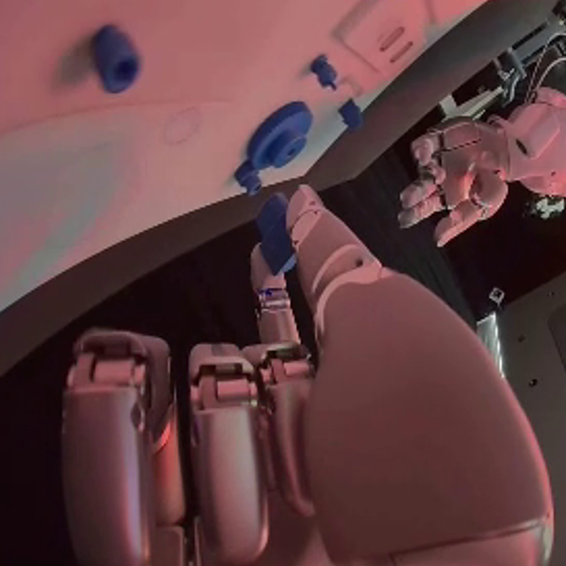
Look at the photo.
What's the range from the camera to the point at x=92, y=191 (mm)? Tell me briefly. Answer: About 132 mm.
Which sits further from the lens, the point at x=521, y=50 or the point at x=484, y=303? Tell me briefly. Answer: The point at x=484, y=303 is deeper.
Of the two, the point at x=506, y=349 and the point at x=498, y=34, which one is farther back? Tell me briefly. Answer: That would be the point at x=506, y=349.
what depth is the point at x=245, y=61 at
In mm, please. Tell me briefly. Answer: Approximately 134 mm.
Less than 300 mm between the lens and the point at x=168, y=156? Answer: yep
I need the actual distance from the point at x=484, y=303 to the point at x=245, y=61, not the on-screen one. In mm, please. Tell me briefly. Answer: approx 2932 mm
